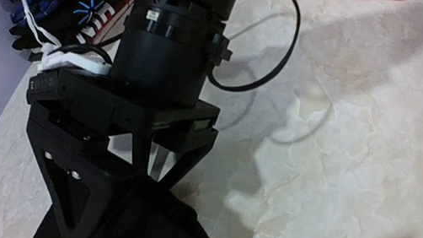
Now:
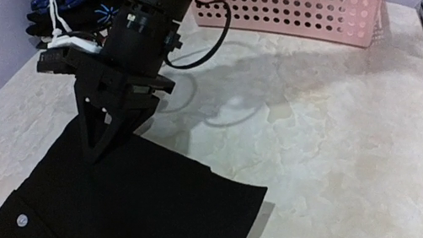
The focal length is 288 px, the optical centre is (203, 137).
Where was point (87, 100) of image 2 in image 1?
moved
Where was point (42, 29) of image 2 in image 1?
[28, 42]
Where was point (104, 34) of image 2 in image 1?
[91, 34]
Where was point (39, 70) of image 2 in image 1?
moved
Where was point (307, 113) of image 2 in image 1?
[348, 99]
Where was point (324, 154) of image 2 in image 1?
[376, 155]
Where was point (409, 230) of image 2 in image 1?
out of view
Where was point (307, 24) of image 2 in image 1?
out of view
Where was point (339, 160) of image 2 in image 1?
[394, 161]
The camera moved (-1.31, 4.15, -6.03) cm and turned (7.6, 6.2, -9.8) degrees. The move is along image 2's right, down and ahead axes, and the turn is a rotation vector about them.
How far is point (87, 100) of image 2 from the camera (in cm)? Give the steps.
In image 1: it moved, so can't triangulate
Depth ~ 24.1 cm
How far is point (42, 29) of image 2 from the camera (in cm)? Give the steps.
In image 1: (28, 42)
Lens distortion: too large to triangulate
Depth ~ 47.8 cm
